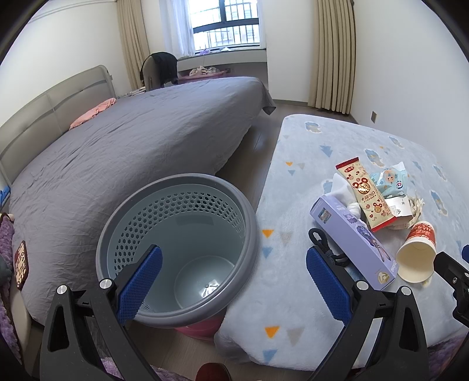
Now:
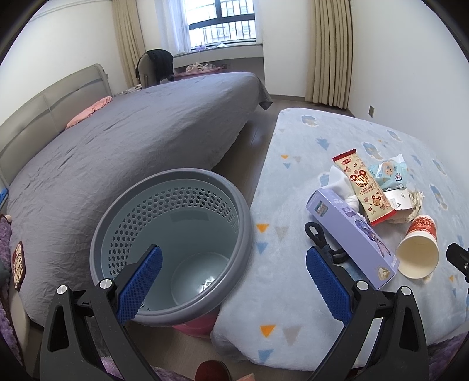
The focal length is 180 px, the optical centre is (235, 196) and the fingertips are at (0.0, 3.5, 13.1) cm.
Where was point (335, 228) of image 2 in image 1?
[337, 234]
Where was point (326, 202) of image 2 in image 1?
[329, 209]
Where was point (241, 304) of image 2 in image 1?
[247, 306]
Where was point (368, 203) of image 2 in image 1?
[369, 210]
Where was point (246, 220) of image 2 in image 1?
[252, 225]
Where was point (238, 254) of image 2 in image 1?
[245, 259]
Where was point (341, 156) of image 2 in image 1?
[344, 164]
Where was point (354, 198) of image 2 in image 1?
[356, 205]
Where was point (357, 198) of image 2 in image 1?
[359, 205]
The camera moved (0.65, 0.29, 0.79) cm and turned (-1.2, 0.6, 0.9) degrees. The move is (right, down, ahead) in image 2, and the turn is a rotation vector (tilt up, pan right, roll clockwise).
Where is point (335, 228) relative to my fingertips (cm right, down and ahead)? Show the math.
Match in image 1: (337, 234)
Lens distortion: too large to triangulate
Depth by eye ≈ 19.4 cm
Right of the camera ≈ 12.3 cm
Down from the camera ≈ 3.9 cm
From the fingertips = (right, down, depth) - fingertips = (12.3, 3.9, 19.4) - (0.0, 3.5, 13.1) = (12.3, 0.4, 6.3) cm
Between the fingers? no
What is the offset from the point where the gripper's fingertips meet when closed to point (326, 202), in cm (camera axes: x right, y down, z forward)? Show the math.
Match in image 1: (329, 209)
Lens distortion: too large to triangulate
Depth by eye ≈ 20.7 cm
Right of the camera ≈ 11.5 cm
Down from the camera ≈ 0.8 cm
From the fingertips = (right, down, depth) - fingertips = (11.5, 0.8, 20.7) - (0.0, 3.5, 13.1) = (11.5, -2.7, 7.6) cm
Between the fingers? no
